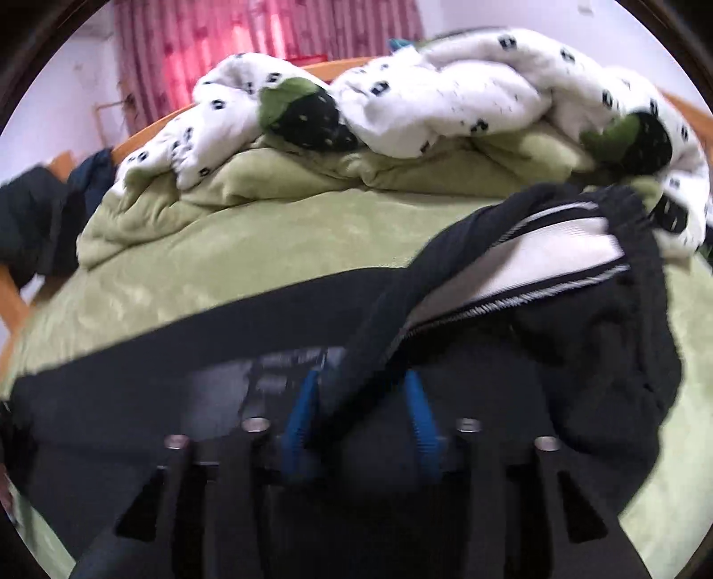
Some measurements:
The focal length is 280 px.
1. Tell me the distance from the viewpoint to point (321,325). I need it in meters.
About 0.194 meters from the camera.
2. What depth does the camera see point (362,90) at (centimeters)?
29.4 centimeters.
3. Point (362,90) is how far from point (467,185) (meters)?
Around 0.204 meters, point to point.
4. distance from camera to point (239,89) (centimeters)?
Around 35.2 centimeters.
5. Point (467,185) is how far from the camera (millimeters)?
Point (467,185) sits about 356 millimeters away.
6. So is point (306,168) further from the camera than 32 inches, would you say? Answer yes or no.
No.
